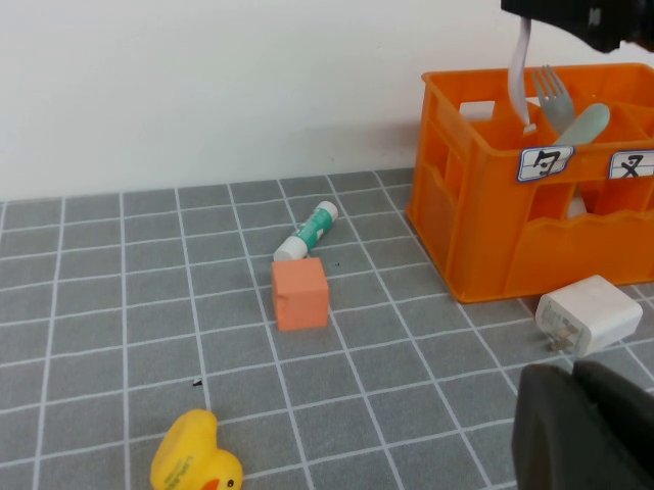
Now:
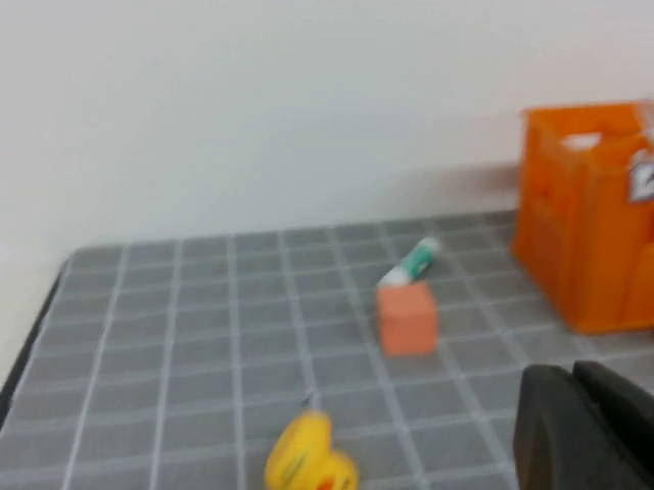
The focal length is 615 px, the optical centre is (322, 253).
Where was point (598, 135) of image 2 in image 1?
[492, 104]
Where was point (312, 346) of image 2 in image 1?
[204, 322]
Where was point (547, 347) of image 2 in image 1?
[433, 318]
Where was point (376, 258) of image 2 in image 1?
[275, 220]
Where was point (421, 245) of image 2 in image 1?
[319, 210]
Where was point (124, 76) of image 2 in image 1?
out of view
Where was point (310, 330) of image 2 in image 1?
[202, 303]
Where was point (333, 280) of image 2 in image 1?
[230, 245]
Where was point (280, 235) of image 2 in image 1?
[176, 193]
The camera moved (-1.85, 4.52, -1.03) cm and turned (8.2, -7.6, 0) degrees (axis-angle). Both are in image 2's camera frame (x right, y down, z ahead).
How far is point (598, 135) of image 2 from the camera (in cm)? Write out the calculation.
Same point in image 1: (492, 104)
Lens distortion: small
Without the rotation = (492, 104) rotated by (-8.2, 7.6, 0) degrees = (578, 190)
Shift in y = 190 - 135 = 55 px
Pixels from centre = 190 - 253 = -63 px
Depth = (focal length * move down - pixels from centre * move ahead) / shift = (615 * 4.52 - (-63) * (-1.03)) / 55 = (2779.8 - 64.89) / 55 = 2714.91 / 55 = 49.4 cm
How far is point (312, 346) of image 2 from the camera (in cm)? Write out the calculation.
Same point in image 1: (204, 322)
Lens distortion: small
Without the rotation = (204, 322) rotated by (-8.2, 7.6, 0) degrees = (285, 411)
Shift in y = 411 - 346 = 65 px
Pixels from centre = 411 - 253 = 158 px
Depth = (focal length * move down - pixels from centre * move ahead) / shift = (615 * 4.52 - 158 * (-1.03)) / 65 = (2779.8 - (-162.74)) / 65 = 2942.54 / 65 = 45.3 cm
